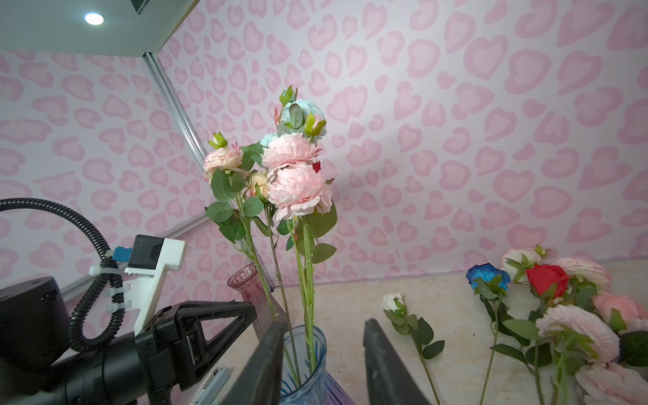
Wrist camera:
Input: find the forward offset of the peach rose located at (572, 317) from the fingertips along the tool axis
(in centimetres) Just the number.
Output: 14.9
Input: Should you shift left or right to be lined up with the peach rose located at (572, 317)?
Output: right
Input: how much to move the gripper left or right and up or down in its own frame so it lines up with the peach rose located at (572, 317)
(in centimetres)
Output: 35.1 right and 18.5 down
